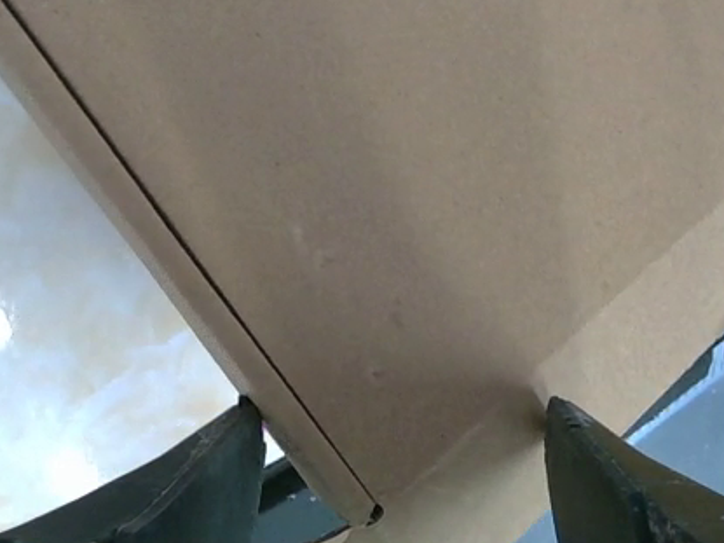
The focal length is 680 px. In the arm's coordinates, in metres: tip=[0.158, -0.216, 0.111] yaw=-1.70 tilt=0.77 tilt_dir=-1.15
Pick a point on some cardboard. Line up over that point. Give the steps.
Cardboard: pixel (454, 166)
Spot straight below the gripper: (404, 417)
Error right in the image: about 0.019 m
Error up in the image: about 0.051 m
Image right, in the arm's axes = (cos(yaw), sin(yaw)) = (cos(-1.70), sin(-1.70)) = (-0.129, -0.992)
Image up, in the arm's axes = (-sin(yaw), cos(yaw)) = (0.992, -0.129)
Move = error right * image right + error up * image up = 0.019 * (-0.129, -0.992) + 0.051 * (0.992, -0.129) = (0.048, -0.025) m
Target = tip + move = (0.158, -0.216) + (0.048, -0.025) = (0.206, -0.241) m
Distance to move = sqrt(0.048^2 + (-0.025)^2) = 0.054 m
Already lined up (within 0.02 m)? 0.054 >= 0.02, so no
